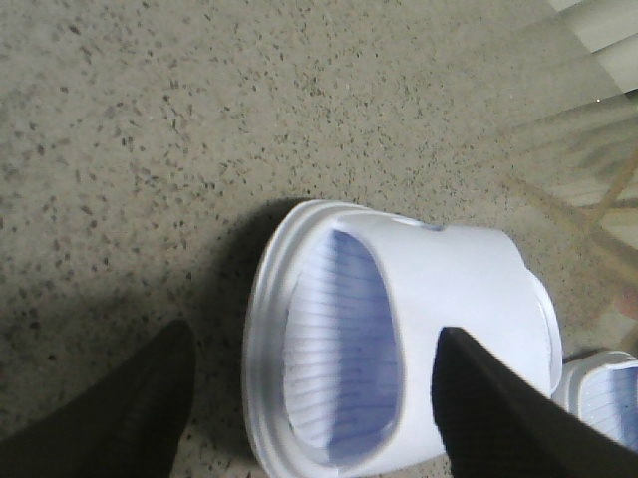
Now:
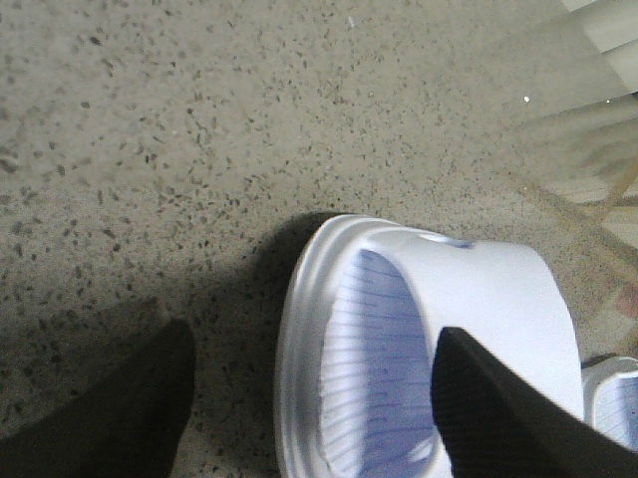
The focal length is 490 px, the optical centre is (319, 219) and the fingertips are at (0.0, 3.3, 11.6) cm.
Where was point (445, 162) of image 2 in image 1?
[425, 155]
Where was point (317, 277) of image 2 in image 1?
[286, 254]
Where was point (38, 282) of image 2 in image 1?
[17, 253]
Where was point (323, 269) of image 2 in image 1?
[292, 246]
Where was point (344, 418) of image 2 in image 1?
[314, 391]
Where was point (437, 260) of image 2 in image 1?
[408, 243]
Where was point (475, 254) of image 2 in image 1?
[446, 237]
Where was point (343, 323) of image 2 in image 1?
[315, 301]
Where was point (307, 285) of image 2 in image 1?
[277, 263]
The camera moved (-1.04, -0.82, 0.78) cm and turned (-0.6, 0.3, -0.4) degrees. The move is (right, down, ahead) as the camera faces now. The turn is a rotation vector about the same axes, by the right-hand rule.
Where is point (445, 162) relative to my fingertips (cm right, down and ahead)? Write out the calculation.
Match in image 1: (425, 155)
Lens distortion: small
Without the rotation = (425, 155) rotated by (0.6, -0.3, 0.4) degrees = (423, 151)
Parallax in x = 423 − 445 = -22 px
Pixels from centre = 423 − 319 = 104 px
Depth = (focal length × move right − pixels from centre × move ahead) ÷ parallax = (490 × (-1.04) − 104 × 0.78) ÷ (-22) = (-509.6 − 81.12) ÷ (-22) = -590.72 ÷ (-22) = 26.9 cm
Right of the camera = (x − centre x) × depth ÷ focal length = (445 − 319) × 26.9 ÷ 490 = 6.9 cm
Down from the camera = (y − centre y) × depth ÷ focal length = (162 − 219) × 26.9 ÷ 490 = -3.1 cm
From the fingertips = (right, down, depth) − fingertips = (6.9, -3.1, 26.9) − (0.0, 3.3, 11.6) = (6.9, -6.4, 15.3) cm
Would closing now pinch that exact spot? no
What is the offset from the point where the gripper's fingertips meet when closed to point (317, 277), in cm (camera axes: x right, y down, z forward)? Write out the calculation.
Match in image 1: (286, 254)
Lens distortion: small
Without the rotation = (286, 254) rotated by (0.6, -0.3, 0.4) degrees = (283, 249)
Parallax in x = 283 − 317 = -34 px
Pixels from centre = 283 − 319 = -36 px
Depth = (focal length × move right − pixels from centre × move ahead) ÷ parallax = (490 × (-1.04) − (-36) × 0.78) ÷ (-34) = (-509.6 − (-28.08)) ÷ (-34) = -481.52 ÷ (-34) = 14.2 cm
Right of the camera = (x − centre x) × depth ÷ focal length = (317 − 319) × 14.2 ÷ 490 = -0.1 cm
Down from the camera = (y − centre y) × depth ÷ focal length = (277 − 219) × 14.2 ÷ 490 = 1.7 cm
From the fingertips = (right, down, depth) − fingertips = (-0.1, 1.7, 14.2) − (0.0, 3.3, 11.6) = (-0.1, -1.6, 2.6) cm
Would closing now pinch that exact spot? no
